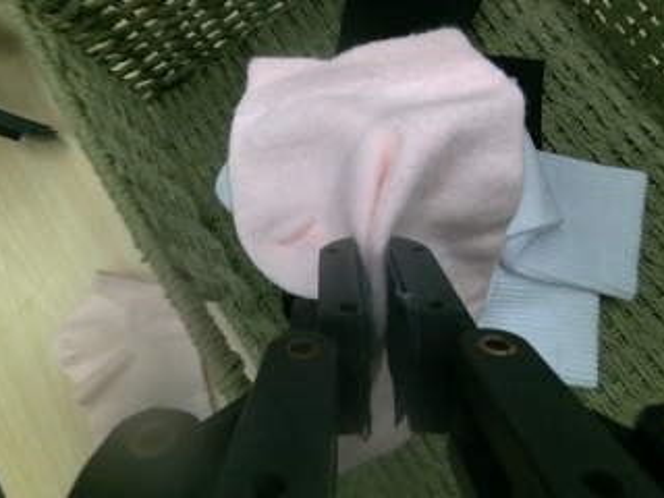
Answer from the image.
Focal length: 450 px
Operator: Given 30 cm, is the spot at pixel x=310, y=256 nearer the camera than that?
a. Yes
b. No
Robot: a
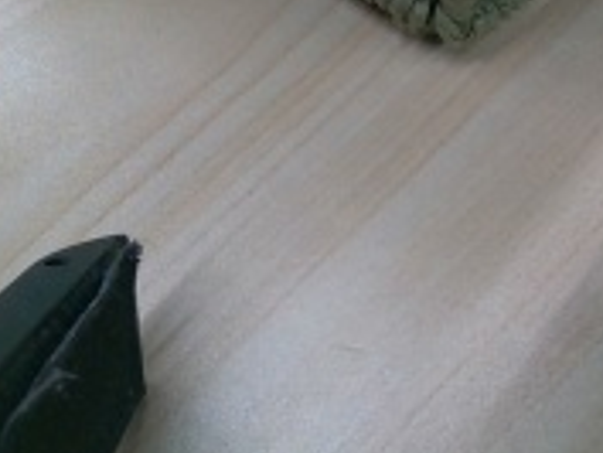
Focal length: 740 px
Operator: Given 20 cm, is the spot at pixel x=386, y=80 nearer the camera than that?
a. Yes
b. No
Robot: a
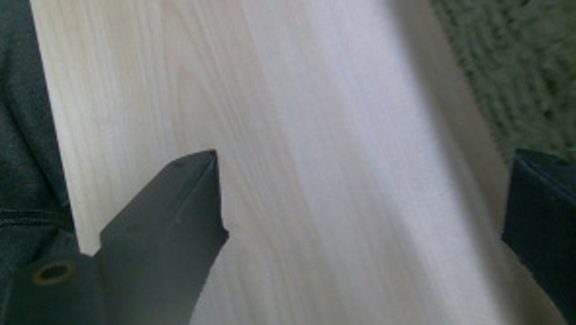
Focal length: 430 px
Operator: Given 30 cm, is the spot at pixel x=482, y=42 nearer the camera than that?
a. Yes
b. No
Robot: a
